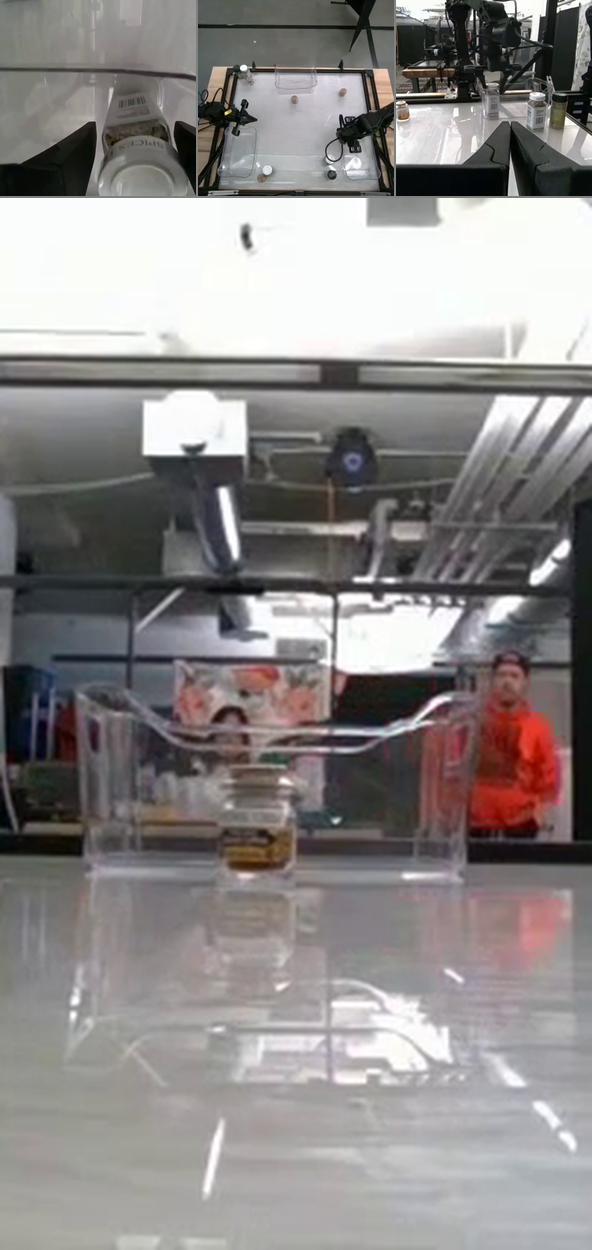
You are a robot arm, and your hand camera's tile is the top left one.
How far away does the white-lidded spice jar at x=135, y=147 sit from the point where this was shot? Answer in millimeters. I'd say 84 millimeters.
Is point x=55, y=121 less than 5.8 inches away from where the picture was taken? No
